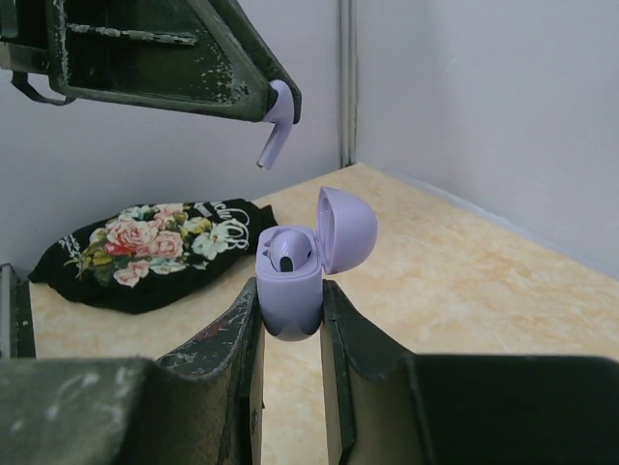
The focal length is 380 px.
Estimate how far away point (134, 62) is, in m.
0.142
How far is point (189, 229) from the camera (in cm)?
61.3
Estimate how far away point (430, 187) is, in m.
0.786
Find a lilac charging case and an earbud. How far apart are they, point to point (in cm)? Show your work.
Lilac charging case: at (342, 241), depth ≈ 10.9 cm
Earbud: at (291, 246), depth ≈ 11.2 cm
Difference in the image plane ≈ 1.5 cm
Depth difference = 11.2 − 10.9 = 0.3 cm
Straight-line distance = √(difference in the image plane² + depth difference²) = √(1.5² + 0.3²) = 1.5 cm
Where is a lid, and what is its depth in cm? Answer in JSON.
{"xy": [346, 223], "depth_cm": 11.0}
